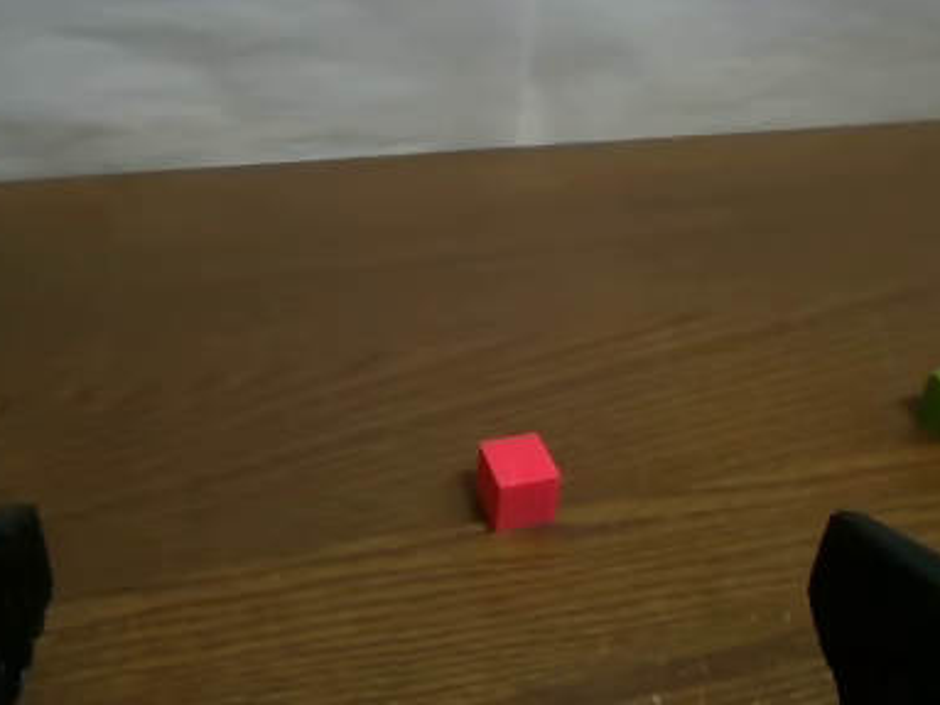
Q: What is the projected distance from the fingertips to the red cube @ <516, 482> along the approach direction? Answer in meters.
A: That'd be 0.171 m.
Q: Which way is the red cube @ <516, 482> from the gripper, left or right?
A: The answer is right.
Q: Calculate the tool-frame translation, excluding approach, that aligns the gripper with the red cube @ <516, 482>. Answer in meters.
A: Move 0.027 m to the right and 0.140 m down.
